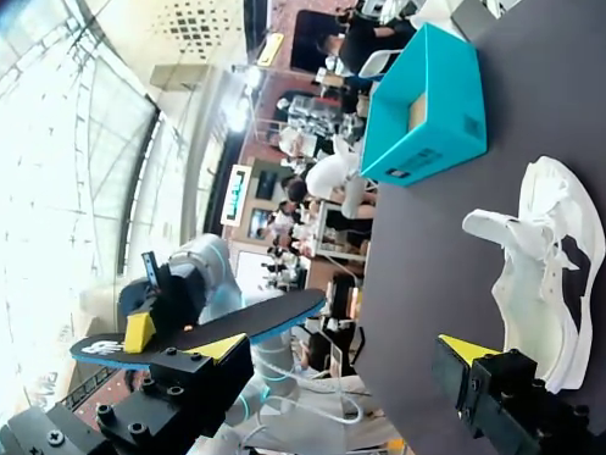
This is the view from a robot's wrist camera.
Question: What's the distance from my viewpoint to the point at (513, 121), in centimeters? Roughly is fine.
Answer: 29 centimeters.

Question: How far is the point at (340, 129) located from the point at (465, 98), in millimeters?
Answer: 4379 millimeters.

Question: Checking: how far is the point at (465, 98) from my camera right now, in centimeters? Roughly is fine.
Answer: 37 centimeters.

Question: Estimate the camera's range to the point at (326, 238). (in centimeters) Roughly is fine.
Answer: 286 centimeters.

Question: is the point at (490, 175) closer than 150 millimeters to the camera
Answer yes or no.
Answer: No.

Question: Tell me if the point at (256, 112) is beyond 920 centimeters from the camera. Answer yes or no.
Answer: No.

